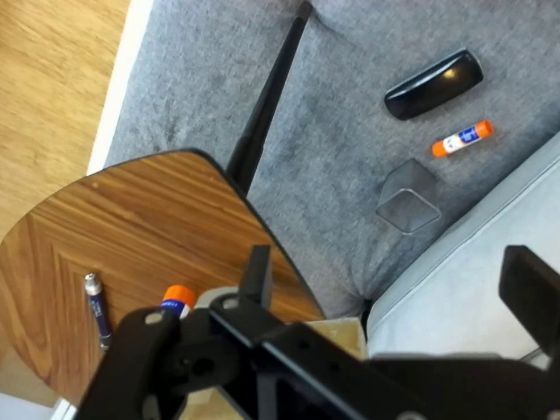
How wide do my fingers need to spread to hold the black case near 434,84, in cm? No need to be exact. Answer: 6 cm
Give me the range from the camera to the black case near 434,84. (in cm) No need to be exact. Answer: 68 cm
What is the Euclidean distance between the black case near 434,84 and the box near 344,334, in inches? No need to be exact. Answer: 18 in
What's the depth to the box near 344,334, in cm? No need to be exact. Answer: 38 cm
